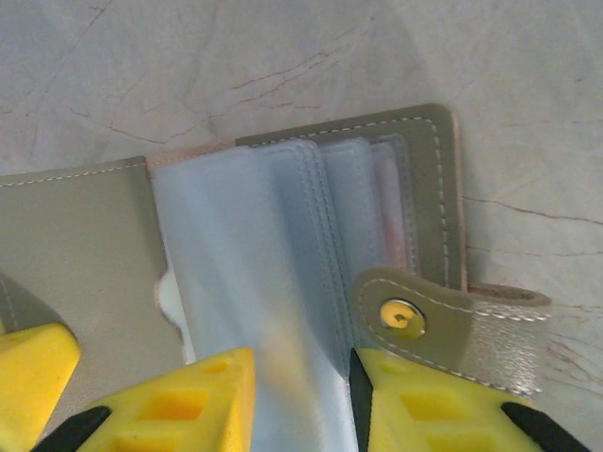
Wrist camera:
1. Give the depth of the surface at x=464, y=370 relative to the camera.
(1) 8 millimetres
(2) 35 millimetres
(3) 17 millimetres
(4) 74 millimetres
(4)
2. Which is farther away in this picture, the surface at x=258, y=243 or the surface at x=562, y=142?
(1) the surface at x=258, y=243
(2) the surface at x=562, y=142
(1)
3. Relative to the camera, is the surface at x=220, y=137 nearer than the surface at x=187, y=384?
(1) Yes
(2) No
(2)
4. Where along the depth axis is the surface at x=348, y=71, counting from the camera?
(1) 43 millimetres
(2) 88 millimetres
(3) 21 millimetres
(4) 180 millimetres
(2)
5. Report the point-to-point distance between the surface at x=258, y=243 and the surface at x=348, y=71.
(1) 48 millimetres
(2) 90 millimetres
(1)
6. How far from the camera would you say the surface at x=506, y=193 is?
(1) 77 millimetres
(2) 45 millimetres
(1)
